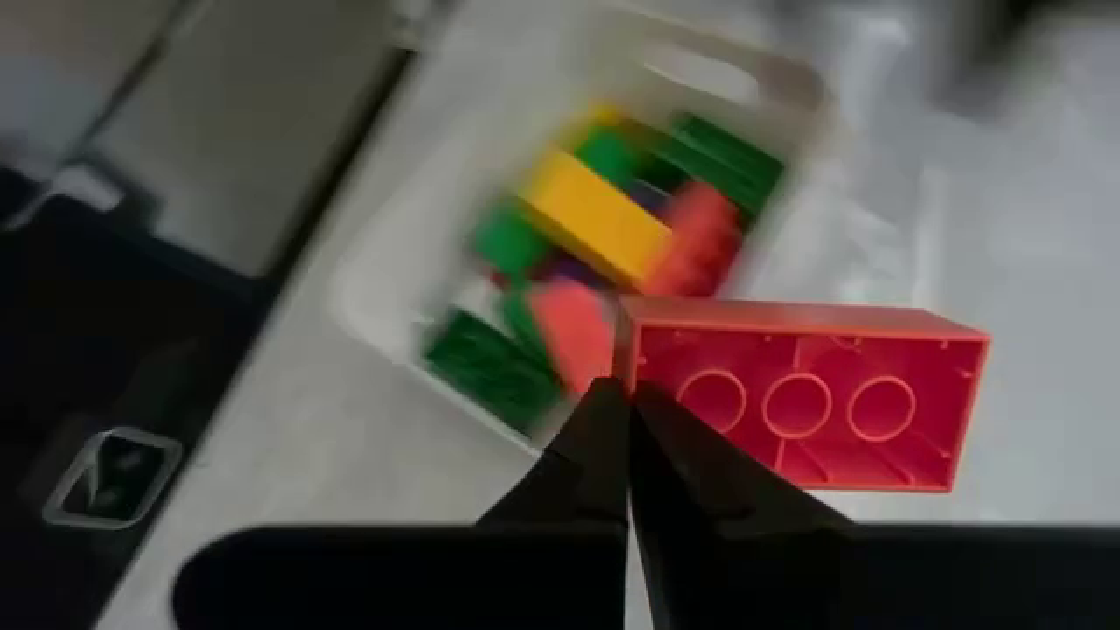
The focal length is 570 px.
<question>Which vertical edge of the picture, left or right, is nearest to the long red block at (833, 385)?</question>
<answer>Right</answer>
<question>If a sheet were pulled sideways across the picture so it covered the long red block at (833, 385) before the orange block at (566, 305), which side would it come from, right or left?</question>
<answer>Right</answer>
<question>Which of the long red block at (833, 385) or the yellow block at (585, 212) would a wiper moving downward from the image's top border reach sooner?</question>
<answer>The yellow block</answer>
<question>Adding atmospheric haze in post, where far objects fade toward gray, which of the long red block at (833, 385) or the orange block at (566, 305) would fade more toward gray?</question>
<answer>The orange block</answer>
